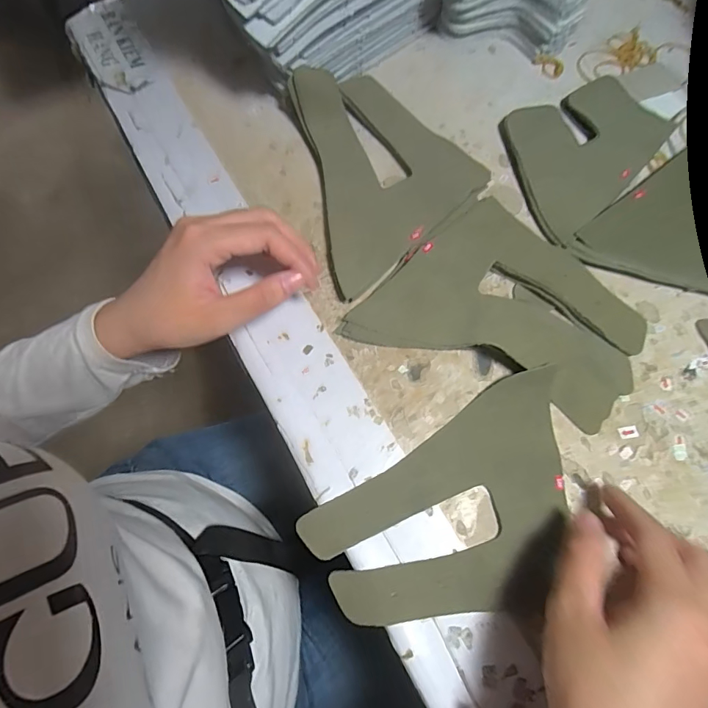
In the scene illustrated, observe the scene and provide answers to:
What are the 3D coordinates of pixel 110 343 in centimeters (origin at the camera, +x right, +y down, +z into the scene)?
(-14.3, -0.6, 26.0)

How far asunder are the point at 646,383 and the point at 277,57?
13.34 inches

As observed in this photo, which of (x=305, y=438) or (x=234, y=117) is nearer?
(x=305, y=438)

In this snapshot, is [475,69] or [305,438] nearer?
[305,438]

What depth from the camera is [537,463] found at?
0.272 m

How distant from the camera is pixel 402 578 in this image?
255mm

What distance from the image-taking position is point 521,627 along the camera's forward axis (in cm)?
24.4

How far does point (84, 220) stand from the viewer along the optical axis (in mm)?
1513

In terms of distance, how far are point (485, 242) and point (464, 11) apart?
7.91 inches

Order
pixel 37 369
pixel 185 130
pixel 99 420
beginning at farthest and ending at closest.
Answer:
pixel 99 420
pixel 185 130
pixel 37 369

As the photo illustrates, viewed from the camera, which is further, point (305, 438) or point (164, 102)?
point (164, 102)

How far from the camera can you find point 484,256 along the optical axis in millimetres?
305

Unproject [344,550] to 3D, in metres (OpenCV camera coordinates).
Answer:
(-0.005, 0.115, 0.258)

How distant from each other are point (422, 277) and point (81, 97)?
67.07 inches

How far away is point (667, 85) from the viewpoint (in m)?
0.367

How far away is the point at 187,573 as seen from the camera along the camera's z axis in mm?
275

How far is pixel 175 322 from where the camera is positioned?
0.253 metres

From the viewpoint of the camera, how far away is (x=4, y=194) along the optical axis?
62.68 inches

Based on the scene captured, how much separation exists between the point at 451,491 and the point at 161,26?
48.3 centimetres

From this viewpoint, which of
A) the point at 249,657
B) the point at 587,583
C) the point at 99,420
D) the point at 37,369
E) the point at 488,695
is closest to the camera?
the point at 587,583

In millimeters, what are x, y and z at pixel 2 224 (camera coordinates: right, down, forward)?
(-1294, -477, 1624)

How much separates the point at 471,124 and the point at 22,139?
6.163 ft

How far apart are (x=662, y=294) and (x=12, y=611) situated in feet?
1.290
